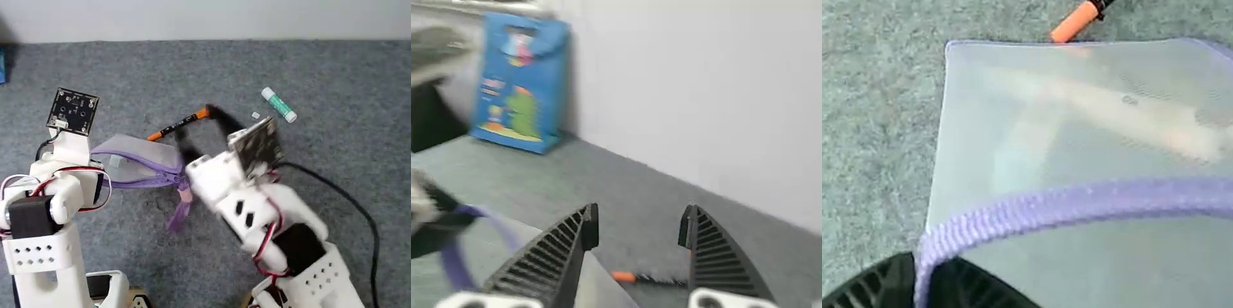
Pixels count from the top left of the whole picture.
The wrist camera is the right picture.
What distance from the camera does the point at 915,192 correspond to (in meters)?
0.261

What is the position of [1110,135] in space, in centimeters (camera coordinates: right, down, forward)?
(3.6, -0.8, 25.5)

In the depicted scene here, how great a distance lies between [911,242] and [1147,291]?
0.344 feet

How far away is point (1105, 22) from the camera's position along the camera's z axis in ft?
0.878

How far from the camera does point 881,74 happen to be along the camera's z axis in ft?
0.864

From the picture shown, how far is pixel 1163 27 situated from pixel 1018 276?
0.130 metres

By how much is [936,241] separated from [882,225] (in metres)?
0.142

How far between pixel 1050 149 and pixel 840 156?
9.8 centimetres

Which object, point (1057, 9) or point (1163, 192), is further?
point (1057, 9)

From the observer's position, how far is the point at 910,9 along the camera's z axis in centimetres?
26.5

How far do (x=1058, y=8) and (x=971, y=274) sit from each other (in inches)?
6.85

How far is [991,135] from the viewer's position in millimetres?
255

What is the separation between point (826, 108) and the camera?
261 mm

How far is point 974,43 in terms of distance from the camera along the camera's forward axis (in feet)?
0.851

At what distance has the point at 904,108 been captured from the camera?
26.3cm

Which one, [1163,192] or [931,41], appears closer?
[1163,192]

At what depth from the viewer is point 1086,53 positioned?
0.260 metres

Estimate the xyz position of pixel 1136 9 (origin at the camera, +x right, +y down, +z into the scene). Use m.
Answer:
(0.048, -0.065, 0.269)

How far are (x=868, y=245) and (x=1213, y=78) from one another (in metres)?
0.170

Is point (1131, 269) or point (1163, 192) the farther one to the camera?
point (1131, 269)

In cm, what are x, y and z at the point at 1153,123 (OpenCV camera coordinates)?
(5.4, -1.3, 25.7)
